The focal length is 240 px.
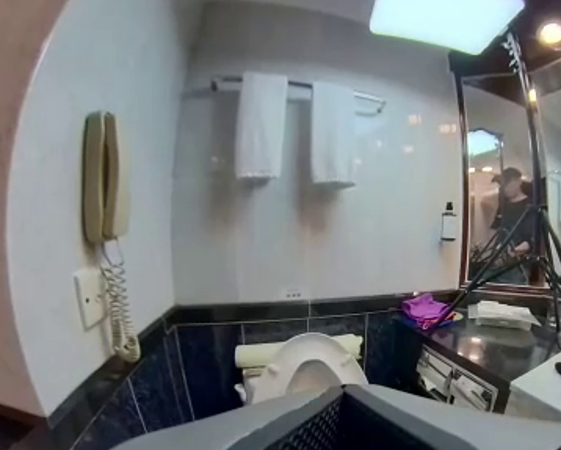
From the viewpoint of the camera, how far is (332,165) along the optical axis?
0.73 m

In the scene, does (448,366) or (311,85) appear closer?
(448,366)

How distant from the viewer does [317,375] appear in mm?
579

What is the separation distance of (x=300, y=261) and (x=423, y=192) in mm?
576

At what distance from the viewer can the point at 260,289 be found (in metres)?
0.78

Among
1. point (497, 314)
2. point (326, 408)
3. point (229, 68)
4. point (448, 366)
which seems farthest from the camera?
point (229, 68)

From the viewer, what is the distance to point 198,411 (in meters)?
0.74

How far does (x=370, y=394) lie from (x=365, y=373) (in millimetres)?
930

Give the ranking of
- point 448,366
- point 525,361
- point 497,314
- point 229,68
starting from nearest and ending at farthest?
point 525,361, point 448,366, point 497,314, point 229,68

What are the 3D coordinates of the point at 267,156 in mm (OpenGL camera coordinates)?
(-42, 203, -713)

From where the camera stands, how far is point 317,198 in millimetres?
814

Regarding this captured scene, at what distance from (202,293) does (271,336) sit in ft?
0.90

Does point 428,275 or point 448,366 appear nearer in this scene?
point 448,366

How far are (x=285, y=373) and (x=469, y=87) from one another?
58.47 inches

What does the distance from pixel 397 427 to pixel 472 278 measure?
1.13m

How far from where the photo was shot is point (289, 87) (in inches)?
31.85

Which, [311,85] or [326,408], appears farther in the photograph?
[311,85]

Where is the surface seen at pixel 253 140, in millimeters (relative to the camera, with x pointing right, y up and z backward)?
(-85, 251, -716)

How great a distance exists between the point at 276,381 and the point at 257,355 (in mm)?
144

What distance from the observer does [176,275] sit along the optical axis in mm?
767

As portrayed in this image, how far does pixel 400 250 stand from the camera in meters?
0.83

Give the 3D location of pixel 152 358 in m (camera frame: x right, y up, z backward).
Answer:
(-0.351, -0.329, -0.549)

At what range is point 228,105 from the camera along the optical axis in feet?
2.66
